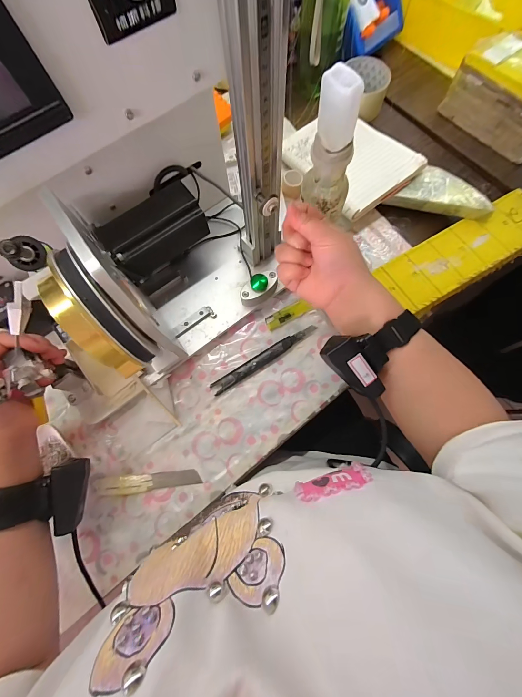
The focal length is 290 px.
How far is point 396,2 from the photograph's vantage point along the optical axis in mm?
497

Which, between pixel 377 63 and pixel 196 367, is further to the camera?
pixel 377 63

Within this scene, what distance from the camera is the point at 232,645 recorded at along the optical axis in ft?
0.553

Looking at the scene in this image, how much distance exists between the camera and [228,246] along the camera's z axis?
1.405 feet

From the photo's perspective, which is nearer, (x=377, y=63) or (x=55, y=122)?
(x=55, y=122)

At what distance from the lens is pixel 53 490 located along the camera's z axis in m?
0.295

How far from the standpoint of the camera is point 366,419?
1.539ft

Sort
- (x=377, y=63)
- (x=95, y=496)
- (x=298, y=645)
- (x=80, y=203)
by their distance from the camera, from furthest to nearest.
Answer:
(x=377, y=63), (x=95, y=496), (x=80, y=203), (x=298, y=645)

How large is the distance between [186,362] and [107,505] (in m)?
0.199

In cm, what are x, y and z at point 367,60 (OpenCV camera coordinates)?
(17.9, -48.3, 48.4)

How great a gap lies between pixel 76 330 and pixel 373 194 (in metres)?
0.421

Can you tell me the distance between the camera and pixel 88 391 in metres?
0.371

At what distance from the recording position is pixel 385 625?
0.143 m

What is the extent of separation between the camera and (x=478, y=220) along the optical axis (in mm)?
419

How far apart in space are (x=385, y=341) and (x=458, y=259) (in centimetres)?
22.0

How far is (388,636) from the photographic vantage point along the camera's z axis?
5.47 inches

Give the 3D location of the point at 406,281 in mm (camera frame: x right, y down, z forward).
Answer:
(201, -93, 399)

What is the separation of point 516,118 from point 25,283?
661 millimetres

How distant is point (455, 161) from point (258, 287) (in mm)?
407

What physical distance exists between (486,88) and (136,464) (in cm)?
73.0

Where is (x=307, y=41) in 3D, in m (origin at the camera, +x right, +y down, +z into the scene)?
(0.073, -0.477, 0.447)

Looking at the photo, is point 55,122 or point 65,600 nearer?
point 55,122

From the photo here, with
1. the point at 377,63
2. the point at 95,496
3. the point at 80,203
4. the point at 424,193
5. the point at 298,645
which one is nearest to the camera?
the point at 298,645
